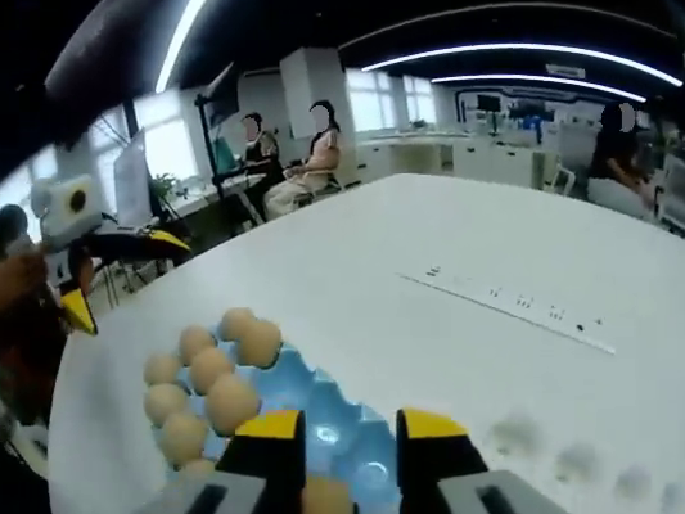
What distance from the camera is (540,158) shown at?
1.820m

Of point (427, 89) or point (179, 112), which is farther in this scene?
point (427, 89)

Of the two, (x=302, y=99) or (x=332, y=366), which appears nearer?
(x=332, y=366)

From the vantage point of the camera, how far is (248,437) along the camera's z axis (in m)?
0.072

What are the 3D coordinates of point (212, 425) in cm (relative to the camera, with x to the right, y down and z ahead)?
(-9.1, 11.2, 14.2)

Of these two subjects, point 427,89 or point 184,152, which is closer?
point 184,152

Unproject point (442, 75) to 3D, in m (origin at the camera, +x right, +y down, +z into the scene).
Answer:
(2.170, -4.170, 4.760)

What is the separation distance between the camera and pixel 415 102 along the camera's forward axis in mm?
5179

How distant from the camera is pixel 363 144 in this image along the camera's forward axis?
321.0 centimetres

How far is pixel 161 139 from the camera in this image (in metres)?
3.055

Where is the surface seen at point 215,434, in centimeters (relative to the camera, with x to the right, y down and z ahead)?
(-8.7, 11.5, 13.6)

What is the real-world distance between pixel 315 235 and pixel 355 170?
330.3cm

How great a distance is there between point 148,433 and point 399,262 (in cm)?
37.8

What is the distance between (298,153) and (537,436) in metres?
4.744

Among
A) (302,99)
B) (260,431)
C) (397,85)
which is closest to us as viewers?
(260,431)

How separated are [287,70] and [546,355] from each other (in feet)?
16.025

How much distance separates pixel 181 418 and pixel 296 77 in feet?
15.324

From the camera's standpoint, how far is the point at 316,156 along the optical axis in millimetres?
2112

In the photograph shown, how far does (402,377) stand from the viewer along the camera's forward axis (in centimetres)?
20.3

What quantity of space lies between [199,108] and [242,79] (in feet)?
10.113

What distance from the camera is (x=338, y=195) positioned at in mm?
803

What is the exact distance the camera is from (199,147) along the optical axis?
351.4 centimetres

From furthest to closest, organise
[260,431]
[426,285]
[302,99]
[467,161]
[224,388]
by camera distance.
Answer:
[302,99] → [467,161] → [426,285] → [224,388] → [260,431]
